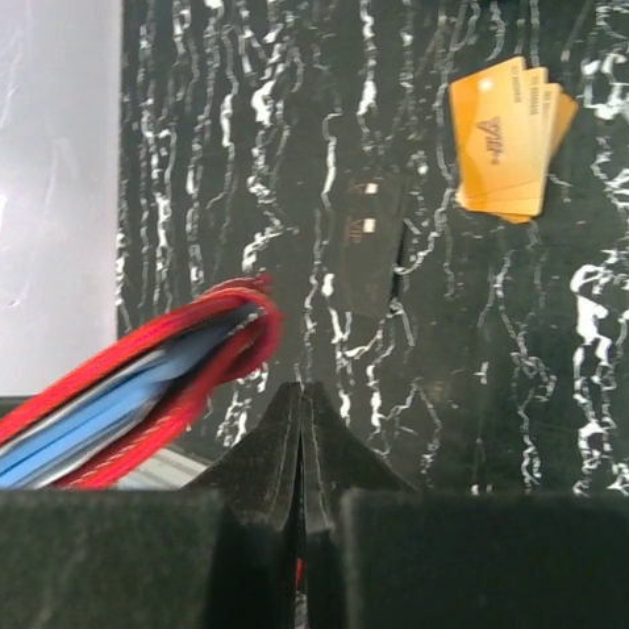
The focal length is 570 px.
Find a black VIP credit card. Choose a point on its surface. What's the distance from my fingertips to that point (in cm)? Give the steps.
Where the fingertips would meet: pixel (301, 393), depth ≈ 14.9 cm
Black VIP credit card: pixel (359, 255), depth ≈ 48.5 cm
Ahead = object depth - fingertip depth = 48.5 - 14.9 = 33.6 cm
Right of the fingertips ≈ 4.5 cm
Down from the fingertips ≈ -7.4 cm
Total distance = √(ahead² + right² + down²) = √(33.6² + 4.5² + (-7.4)²) = 34.7 cm
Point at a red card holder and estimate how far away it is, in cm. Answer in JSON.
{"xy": [248, 348], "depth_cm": 12.9}
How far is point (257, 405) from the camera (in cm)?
58.6
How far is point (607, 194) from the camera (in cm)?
36.2
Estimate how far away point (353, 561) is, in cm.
3.4
